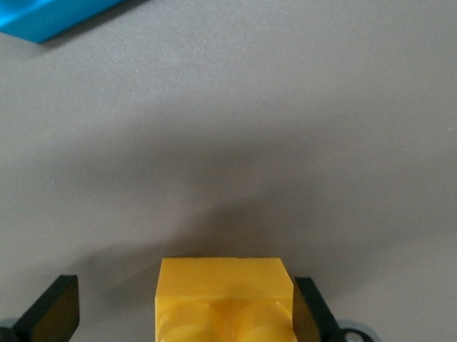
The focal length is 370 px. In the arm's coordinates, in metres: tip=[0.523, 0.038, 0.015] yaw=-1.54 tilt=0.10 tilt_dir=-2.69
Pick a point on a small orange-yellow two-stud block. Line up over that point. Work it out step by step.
Small orange-yellow two-stud block: at (224, 313)
Spot straight below the gripper: (187, 284)
Error right in the picture ≈ 0.015 m
Error up in the picture ≈ -0.004 m
Picture right, in the arm's axes = (cos(yaw), sin(yaw)) = (cos(-1.54), sin(-1.54)) = (0.031, -1.000)
Picture up, in the arm's axes = (-sin(yaw), cos(yaw)) = (1.000, 0.031)
Move = error right × picture right + error up × picture up = 0.015 × (0.031, -1.000) + (-0.004) × (1.000, 0.031) = (-0.004, -0.015) m
New position = tip + move = (0.523, 0.038) + (-0.004, -0.015) = (0.519, 0.023) m
Length of the move = √((-0.004)² + (-0.015)²) = 0.016 m
Lined up before moving (within 0.02 m)? 0.016 < 0.02, so yes
